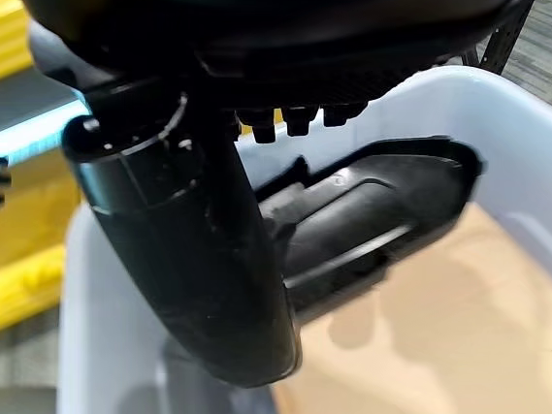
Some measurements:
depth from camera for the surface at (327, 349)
26.1 cm
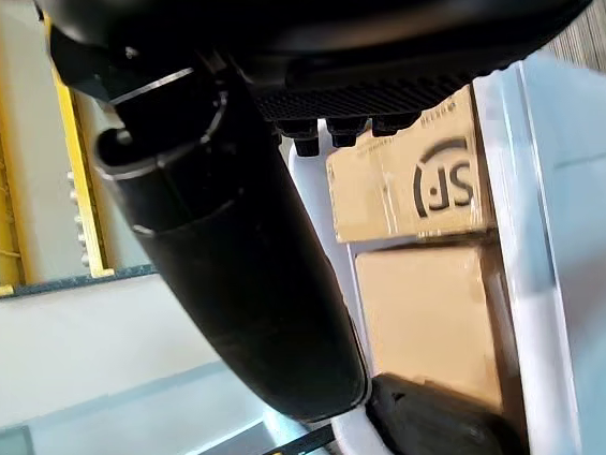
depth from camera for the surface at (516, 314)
24.2 cm
